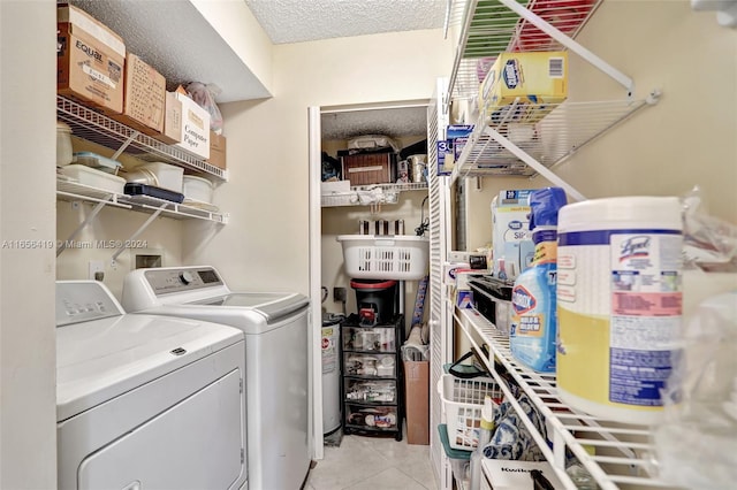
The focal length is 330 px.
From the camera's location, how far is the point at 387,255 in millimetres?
2307

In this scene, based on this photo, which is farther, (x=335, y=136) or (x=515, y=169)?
(x=335, y=136)

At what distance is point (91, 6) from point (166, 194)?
835 mm

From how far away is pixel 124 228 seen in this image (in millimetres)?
1861

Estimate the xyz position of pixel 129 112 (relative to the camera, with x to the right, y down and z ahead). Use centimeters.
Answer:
(-100, -56, 137)

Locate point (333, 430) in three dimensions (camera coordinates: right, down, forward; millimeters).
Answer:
(-250, 1324, 2320)

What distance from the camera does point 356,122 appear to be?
100.0 inches

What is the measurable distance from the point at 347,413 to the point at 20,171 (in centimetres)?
240

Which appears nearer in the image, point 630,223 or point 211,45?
point 630,223

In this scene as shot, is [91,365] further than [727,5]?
Yes

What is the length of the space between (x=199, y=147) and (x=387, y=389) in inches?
79.6

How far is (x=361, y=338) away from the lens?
244 cm

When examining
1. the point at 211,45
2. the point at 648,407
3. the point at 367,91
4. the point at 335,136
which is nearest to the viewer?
the point at 648,407

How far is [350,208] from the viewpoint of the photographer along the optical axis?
2869mm

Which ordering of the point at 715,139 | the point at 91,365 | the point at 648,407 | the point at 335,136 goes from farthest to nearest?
the point at 335,136
the point at 91,365
the point at 715,139
the point at 648,407

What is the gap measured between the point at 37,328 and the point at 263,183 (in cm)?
178

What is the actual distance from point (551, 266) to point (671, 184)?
0.81 ft

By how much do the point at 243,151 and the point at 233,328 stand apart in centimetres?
137

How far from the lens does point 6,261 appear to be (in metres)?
0.50

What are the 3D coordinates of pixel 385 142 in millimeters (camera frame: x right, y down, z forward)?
(134, -826, 2613)

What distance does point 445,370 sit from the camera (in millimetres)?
1458

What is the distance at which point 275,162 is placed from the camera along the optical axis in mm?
2217

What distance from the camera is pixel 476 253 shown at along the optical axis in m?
1.26
